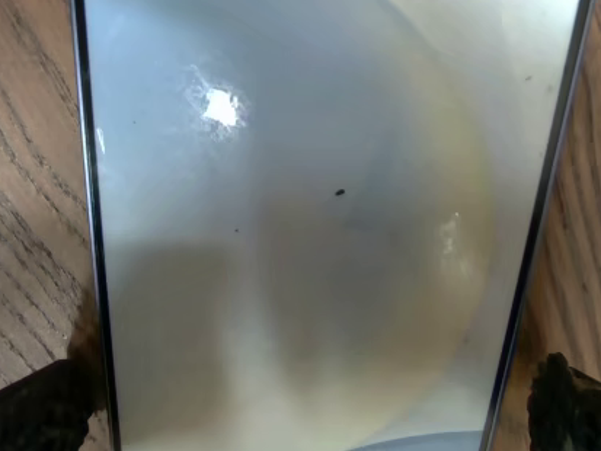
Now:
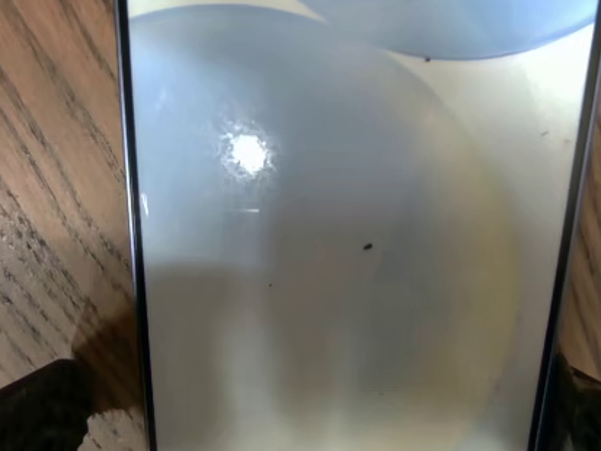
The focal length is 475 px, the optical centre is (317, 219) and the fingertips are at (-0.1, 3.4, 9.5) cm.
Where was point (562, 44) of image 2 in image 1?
out of view
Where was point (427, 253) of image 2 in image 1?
[400, 201]
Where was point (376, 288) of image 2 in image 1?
[347, 237]
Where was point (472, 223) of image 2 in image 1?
[448, 171]
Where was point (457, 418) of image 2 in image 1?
[429, 370]
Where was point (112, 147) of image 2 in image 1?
[65, 78]
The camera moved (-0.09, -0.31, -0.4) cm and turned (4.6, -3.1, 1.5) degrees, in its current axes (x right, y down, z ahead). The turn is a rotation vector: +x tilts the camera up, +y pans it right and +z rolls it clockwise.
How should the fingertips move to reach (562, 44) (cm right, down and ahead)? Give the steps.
Match in image 1: out of view, so can't triangulate
Depth ≈ 7.5 cm
Right of the camera = (x − centre x) × depth / focal length = (562 − 317) × 7.5 / 475 = 3.9 cm
Down from the camera = (y − centre y) × depth / focal length = (44 − 219) × 7.5 / 475 = -2.8 cm
Offset = (right, down, depth) − fingertips = (3.9, -2.8, 7.5) − (-0.1, 3.4, 9.5) = (4.0, -6.2, -2.0) cm
Would closing now pinch that exact spot? no
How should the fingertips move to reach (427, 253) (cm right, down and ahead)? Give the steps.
Match in image 1: (400, 201)
Lens distortion: small
Without the rotation = (400, 201) rotated by (-4.6, 3.1, -1.5) degrees = (427, 237)
Disparity in y = 237 − 253 = -16 px
Pixels from centre = 237 − 219 = 18 px
Depth = (focal length × move down − pixels from centre × move ahead) / disparity = (475 × (-0.31) − 18 × (-0.4)) / (-16) = (-147.25 − (-7.2)) / (-16) = -140.05 / (-16) = 8.8 cm
Right of the camera = (x − centre x) × depth / focal length = (427 − 317) × 8.8 / 475 = 2.0 cm
Down from the camera = (y − centre y) × depth / focal length = (253 − 219) × 8.8 / 475 = 0.6 cm
Offset = (right, down, depth) − fingertips = (2.0, 0.6, 8.8) − (-0.1, 3.4, 9.5) = (2.1, -2.8, -0.7) cm
Would closing now pinch that exact spot? no
